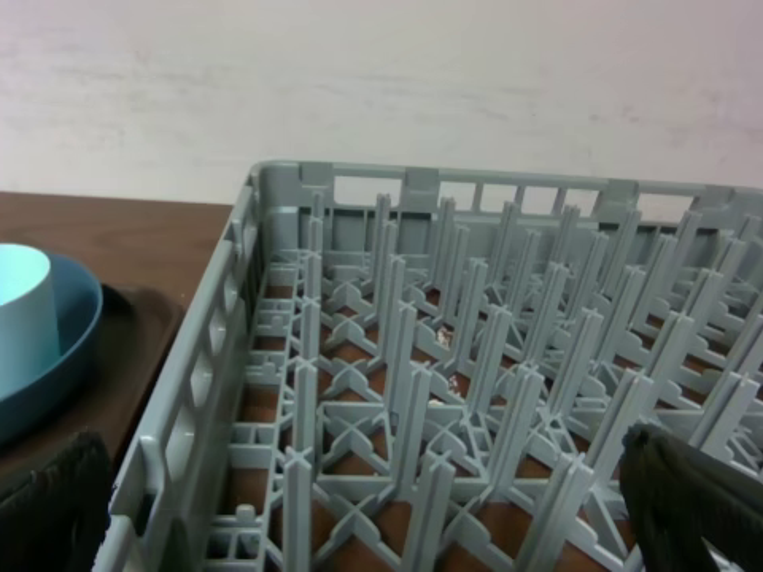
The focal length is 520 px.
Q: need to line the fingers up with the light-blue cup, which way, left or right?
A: left
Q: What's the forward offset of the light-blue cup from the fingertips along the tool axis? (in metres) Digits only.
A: 0.164
